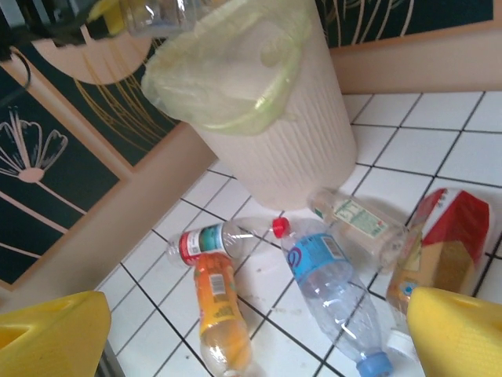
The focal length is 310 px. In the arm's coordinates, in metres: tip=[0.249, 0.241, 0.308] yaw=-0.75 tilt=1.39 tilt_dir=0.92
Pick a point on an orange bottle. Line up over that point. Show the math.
Orange bottle: at (220, 315)
Going straight down, the gripper lands: below the picture
Gap right in the picture ≈ -0.170 m
Gap up in the picture ≈ 0.160 m
Picture right, in the arm's axes = (cos(yaw), sin(yaw)) = (cos(-0.75), sin(-0.75)) = (0.732, -0.682)
Picture up, in the arm's axes = (-sin(yaw), cos(yaw)) = (0.682, 0.732)
Move = gap right · picture right + gap up · picture up = -0.170 · (0.732, -0.682) + 0.160 · (0.682, 0.732) = (-0.015, 0.233) m
Target = tip + move = (0.249, 0.241) + (-0.015, 0.233) = (0.234, 0.474) m
Length of the move = √((-0.015)² + 0.233²) = 0.233 m
Lined up before the move (within 0.02 m)? 0.233 ≥ 0.02, so no
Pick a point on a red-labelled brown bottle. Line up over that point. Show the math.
Red-labelled brown bottle: at (447, 236)
Going straight down, the gripper lands: below the picture
Gap right in the picture ≈ 0.104 m
Gap up in the picture ≈ 0.163 m
Picture right, in the arm's axes = (cos(yaw), sin(yaw)) = (cos(-0.75), sin(-0.75)) = (0.732, -0.682)
Picture up, in the arm's axes = (-sin(yaw), cos(yaw)) = (0.682, 0.732)
Move = gap right · picture right + gap up · picture up = 0.104 · (0.732, -0.682) + 0.163 · (0.682, 0.732) = (0.187, 0.048) m
Target = tip + move = (0.249, 0.241) + (0.187, 0.048) = (0.436, 0.289) m
Length of the move = √(0.187² + 0.048²) = 0.193 m
Lined up before the move (within 0.02 m)? 0.193 ≥ 0.02, so no
